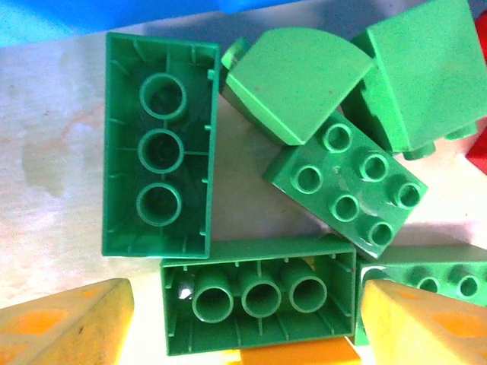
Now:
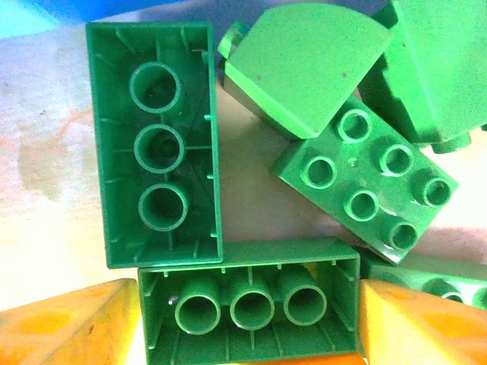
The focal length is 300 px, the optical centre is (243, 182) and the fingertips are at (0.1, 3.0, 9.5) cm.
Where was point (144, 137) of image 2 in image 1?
[148, 139]
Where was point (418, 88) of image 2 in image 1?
[391, 106]
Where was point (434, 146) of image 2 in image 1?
[405, 154]
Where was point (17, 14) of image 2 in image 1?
[25, 22]
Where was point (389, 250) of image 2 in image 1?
[369, 246]
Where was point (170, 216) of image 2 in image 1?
[163, 213]
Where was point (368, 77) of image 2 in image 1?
[350, 95]
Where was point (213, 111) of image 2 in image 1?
[213, 122]
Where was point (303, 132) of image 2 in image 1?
[292, 140]
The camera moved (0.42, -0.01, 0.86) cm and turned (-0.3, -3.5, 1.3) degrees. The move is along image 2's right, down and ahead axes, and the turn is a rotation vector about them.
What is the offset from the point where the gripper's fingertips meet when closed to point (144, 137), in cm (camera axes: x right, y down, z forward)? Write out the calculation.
In image 1: (148, 139)
Lens distortion: small
Corrected for the turn = (148, 139) rotated by (0.3, 3.5, -1.3) degrees = (167, 140)
Parallax in x = 167 − 144 = 23 px
Pixels from centre = 167 − 243 = -76 px
Depth = (focal length × move right − pixels from centre × move ahead) / parallax = (300 × 0.42 − (-76) × 0.86) / 23 = (126 − (-65.36)) / 23 = 191.36 / 23 = 8.3 cm
Right of the camera = (x − centre x) × depth / focal length = (144 − 243) × 8.3 / 300 = -2.7 cm
Down from the camera = (y − centre y) × depth / focal length = (137 − 182) × 8.3 / 300 = -1.2 cm
From the fingertips = (right, down, depth) − fingertips = (-2.7, -1.2, 8.3) − (0.1, 3.0, 9.5) = (-2.8, -4.2, -1.2) cm
Would closing now pinch that exact spot? no
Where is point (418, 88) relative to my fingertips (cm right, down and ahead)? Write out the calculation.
In image 1: (391, 106)
Lens distortion: small
Corrected for the turn = (391, 106) rotated by (0.3, 3.5, -1.3) degrees = (413, 98)
Parallax in y = 98 − 88 = 10 px
Pixels from centre = 98 − 182 = -84 px
Depth = (focal length × move down − pixels from centre × move ahead) / parallax = (300 × (-0.01) − (-84) × 0.86) / 10 = (-3 − (-72.24)) / 10 = 69.24 / 10 = 6.9 cm
Right of the camera = (x − centre x) × depth / focal length = (418 − 243) × 6.9 / 300 = 4.0 cm
Down from the camera = (y − centre y) × depth / focal length = (88 − 182) × 6.9 / 300 = -2.2 cm
From the fingertips = (right, down, depth) − fingertips = (4.0, -2.2, 6.9) − (0.1, 3.0, 9.5) = (3.9, -5.2, -2.6) cm
Would closing now pinch that exact spot? no
